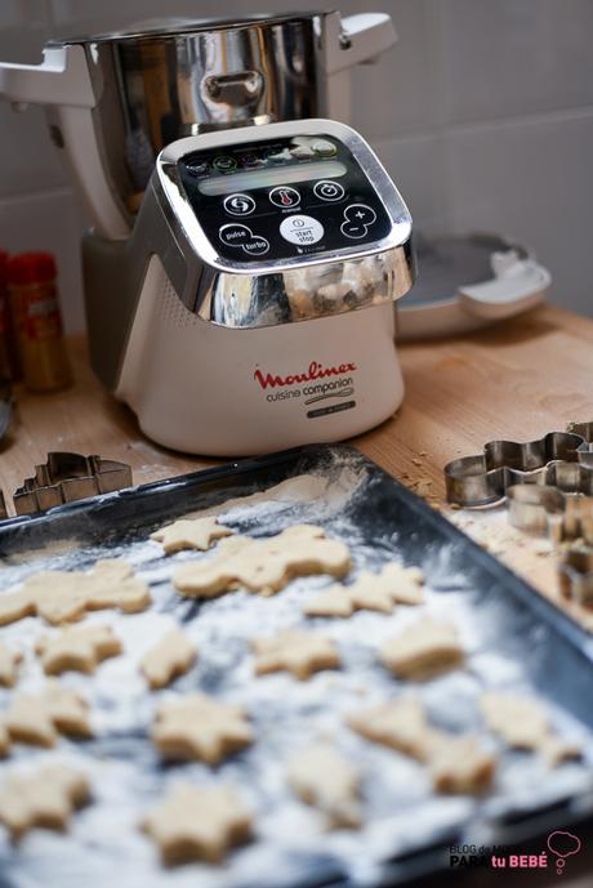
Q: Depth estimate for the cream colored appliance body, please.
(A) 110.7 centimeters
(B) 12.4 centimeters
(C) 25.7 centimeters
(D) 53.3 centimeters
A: A
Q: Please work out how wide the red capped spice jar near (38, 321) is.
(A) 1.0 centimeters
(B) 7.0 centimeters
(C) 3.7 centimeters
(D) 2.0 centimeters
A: C
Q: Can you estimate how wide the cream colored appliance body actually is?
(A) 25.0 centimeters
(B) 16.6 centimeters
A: A
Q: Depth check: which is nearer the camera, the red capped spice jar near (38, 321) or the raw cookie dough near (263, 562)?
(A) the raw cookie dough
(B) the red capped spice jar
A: A
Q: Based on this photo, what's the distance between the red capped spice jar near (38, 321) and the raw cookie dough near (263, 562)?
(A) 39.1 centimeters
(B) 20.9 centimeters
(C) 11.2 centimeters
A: A
